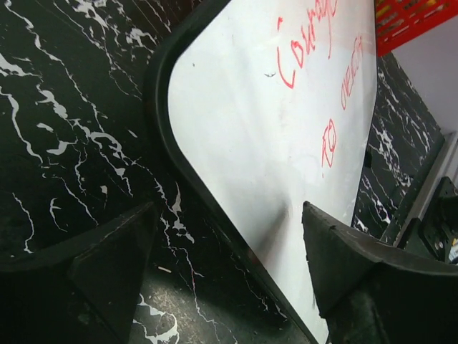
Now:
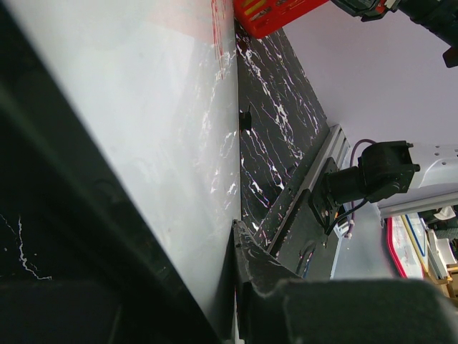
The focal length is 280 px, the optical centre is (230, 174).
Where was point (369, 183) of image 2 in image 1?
out of view
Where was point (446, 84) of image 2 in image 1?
out of view
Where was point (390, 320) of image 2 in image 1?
on the gripper
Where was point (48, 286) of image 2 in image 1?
on the gripper
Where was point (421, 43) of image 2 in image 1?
out of view
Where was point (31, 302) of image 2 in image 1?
on the gripper
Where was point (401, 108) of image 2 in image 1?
out of view
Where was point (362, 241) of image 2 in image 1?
out of view
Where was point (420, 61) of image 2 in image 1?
out of view
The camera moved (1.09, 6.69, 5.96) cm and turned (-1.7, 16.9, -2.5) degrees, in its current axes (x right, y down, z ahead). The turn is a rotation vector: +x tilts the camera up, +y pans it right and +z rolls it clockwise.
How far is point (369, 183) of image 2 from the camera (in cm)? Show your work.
Same point in image 1: out of view, so can't triangulate
Depth ≈ 47.2 cm
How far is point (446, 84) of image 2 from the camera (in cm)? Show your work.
Same point in image 1: out of view, so can't triangulate
Depth ≈ 63.3 cm
